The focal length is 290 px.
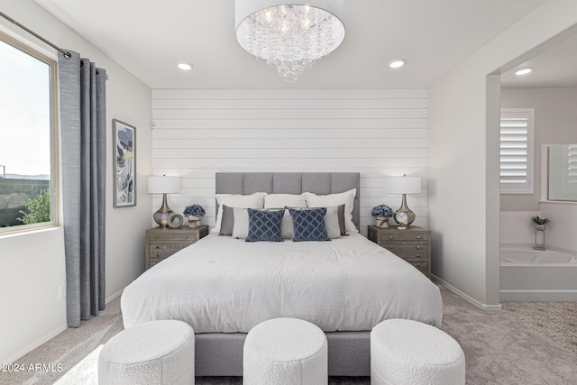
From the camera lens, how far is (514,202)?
409 cm

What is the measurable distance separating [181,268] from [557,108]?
17.2ft

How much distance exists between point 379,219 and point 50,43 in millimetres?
3725

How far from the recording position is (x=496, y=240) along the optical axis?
2861mm

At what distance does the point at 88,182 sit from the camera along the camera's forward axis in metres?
2.54

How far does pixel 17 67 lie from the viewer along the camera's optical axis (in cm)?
215

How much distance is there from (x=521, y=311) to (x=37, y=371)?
4.07 metres

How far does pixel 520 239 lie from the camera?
13.5ft

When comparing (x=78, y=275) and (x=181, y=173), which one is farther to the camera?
(x=181, y=173)

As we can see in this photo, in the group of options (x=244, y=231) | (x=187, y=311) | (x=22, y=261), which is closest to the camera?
(x=187, y=311)

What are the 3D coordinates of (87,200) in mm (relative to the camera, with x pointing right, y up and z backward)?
(-1781, -72, -2520)

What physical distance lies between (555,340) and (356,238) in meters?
1.75

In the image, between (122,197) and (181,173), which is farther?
(181,173)

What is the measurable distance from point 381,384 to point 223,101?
370cm

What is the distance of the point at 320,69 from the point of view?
3.34 m

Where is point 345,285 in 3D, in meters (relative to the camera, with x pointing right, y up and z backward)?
(0.36, -0.58, -1.79)

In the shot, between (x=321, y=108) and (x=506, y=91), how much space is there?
262cm

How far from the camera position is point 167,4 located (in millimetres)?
2180

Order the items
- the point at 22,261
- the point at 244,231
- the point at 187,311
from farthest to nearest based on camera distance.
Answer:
the point at 244,231
the point at 22,261
the point at 187,311

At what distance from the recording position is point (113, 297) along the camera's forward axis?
315 centimetres

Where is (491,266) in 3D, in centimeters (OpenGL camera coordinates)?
(205, -74, -287)

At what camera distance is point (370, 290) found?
1780 millimetres

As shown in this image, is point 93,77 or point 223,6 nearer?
point 223,6
